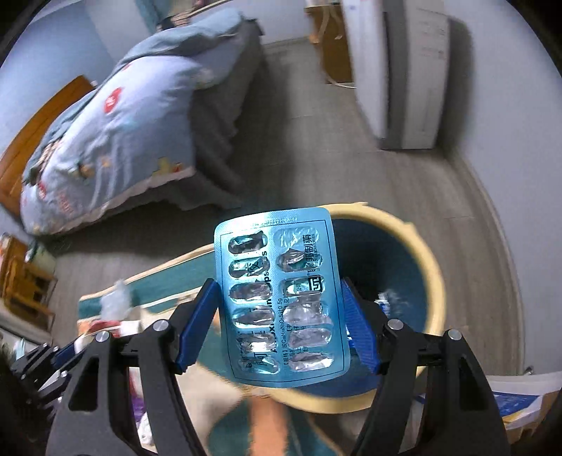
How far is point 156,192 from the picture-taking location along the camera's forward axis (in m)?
0.53

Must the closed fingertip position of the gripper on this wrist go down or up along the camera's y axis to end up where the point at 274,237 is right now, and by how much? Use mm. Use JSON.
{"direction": "up", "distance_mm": 32}

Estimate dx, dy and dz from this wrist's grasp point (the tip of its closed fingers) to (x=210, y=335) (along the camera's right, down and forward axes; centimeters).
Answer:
(-9.5, 11.1, 13.7)

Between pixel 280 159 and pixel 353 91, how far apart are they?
2.115 ft

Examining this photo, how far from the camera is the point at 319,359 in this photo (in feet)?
0.30

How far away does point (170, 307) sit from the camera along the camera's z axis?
30.6cm

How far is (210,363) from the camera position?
0.25m

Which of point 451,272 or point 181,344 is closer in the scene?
point 181,344

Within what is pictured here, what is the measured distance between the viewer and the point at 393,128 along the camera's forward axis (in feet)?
1.90

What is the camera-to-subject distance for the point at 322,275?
4.22 inches

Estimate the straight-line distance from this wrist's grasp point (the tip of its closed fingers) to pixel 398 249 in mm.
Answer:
208

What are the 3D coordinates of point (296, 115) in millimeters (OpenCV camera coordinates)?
(84, -531, 899)

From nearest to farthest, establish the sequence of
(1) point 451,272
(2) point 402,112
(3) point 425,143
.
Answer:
(1) point 451,272
(2) point 402,112
(3) point 425,143

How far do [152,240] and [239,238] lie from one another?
0.77 m

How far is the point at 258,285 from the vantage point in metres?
0.11

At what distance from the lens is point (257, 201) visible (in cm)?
68.4

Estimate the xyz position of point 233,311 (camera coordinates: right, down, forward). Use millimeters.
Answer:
(-23, 42, 105)

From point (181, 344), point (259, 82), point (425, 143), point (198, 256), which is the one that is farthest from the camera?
point (259, 82)

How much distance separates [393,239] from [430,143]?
613mm

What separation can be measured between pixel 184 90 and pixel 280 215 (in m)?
0.38

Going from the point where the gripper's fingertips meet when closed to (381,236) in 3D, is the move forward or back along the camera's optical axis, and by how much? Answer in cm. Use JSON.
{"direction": "forward", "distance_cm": 14.2}

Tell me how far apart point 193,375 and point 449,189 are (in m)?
0.80

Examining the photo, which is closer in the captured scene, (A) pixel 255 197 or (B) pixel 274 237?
(B) pixel 274 237

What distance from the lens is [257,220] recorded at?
12.0 centimetres

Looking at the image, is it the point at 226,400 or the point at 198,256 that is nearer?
the point at 226,400

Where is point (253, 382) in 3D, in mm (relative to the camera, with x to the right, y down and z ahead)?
(-13, 79, 90)

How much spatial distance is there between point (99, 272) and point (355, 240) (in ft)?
3.52
